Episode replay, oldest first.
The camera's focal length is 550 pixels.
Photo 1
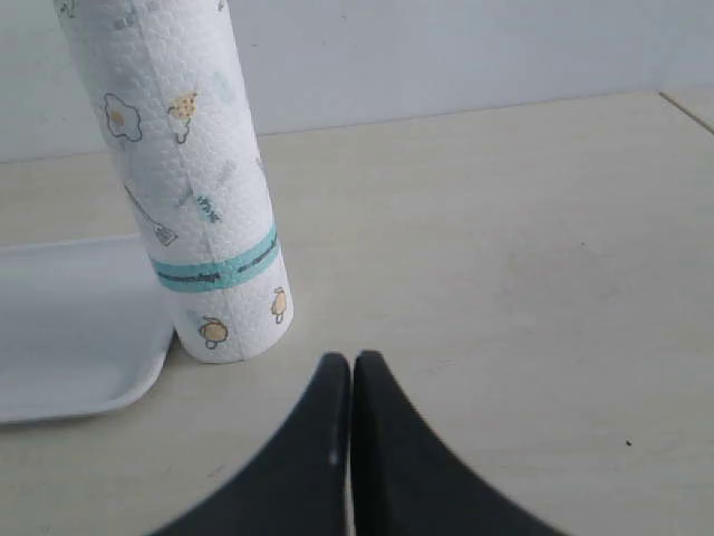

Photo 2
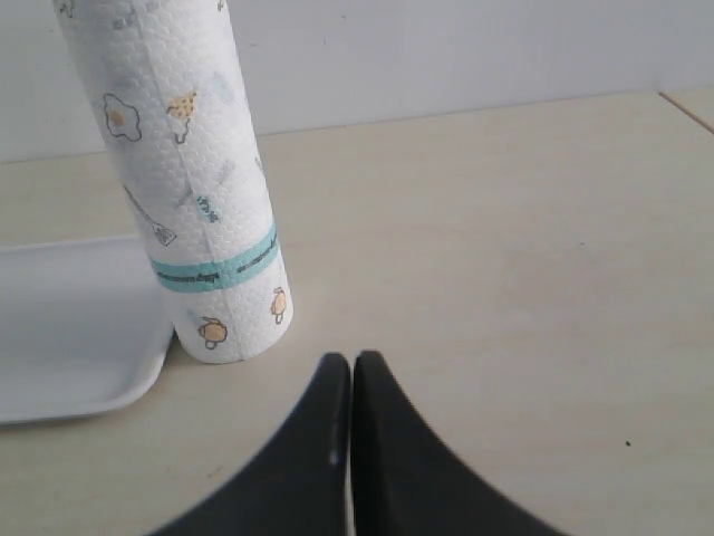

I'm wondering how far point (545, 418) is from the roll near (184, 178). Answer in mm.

239 millimeters

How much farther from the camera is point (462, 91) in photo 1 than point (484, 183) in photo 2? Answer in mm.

137 millimeters

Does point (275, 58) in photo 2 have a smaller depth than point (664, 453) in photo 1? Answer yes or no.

No

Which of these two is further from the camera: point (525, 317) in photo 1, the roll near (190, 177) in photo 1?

Point (525, 317) in photo 1

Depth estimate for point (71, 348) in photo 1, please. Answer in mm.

401 millimeters

